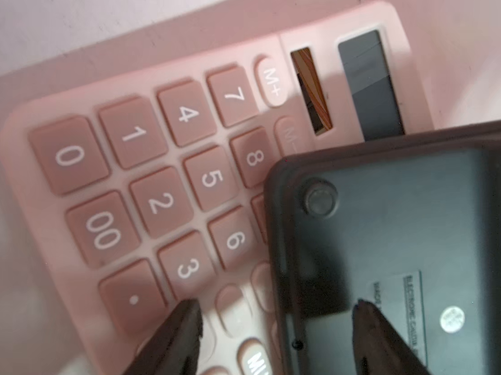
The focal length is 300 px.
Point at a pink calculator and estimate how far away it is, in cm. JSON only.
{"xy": [138, 159], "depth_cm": 9.2}
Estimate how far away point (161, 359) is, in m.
0.070
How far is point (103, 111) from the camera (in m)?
0.087
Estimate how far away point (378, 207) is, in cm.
10.5
